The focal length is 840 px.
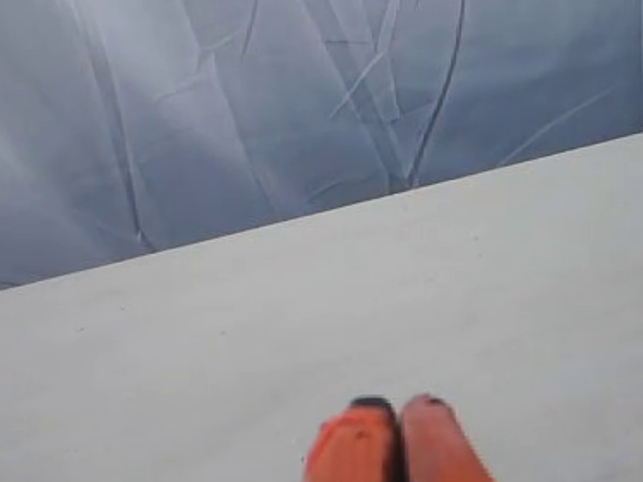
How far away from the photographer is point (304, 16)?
0.762m

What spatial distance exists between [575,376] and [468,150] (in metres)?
0.389

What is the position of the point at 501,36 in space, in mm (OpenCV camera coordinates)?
(171, -194, 792)

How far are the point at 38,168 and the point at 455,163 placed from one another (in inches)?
15.80

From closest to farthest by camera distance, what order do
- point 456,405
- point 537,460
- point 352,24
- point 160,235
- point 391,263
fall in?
point 537,460, point 456,405, point 391,263, point 352,24, point 160,235

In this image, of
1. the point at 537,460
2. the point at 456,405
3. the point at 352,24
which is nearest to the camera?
the point at 537,460

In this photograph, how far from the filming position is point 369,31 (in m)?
0.777

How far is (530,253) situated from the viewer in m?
0.617

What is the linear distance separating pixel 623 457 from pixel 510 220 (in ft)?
0.776

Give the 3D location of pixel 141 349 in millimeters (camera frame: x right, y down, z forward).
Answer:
(-129, 78, 623)

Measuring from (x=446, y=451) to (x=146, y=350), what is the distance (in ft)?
1.781

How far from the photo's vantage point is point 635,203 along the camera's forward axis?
639 mm

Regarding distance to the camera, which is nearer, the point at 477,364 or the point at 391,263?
the point at 477,364

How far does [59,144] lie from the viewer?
2.584ft

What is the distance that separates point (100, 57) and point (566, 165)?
41.3cm

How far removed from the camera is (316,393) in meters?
0.551

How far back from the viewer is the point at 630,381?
1.646 feet

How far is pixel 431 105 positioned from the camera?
827 mm

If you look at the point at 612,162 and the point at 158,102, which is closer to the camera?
the point at 612,162

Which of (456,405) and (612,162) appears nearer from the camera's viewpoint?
(456,405)

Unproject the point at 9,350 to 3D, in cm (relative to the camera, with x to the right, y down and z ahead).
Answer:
(-23.0, 8.1, 65.5)

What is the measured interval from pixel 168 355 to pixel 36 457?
10.5cm

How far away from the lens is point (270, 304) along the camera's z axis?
634 mm
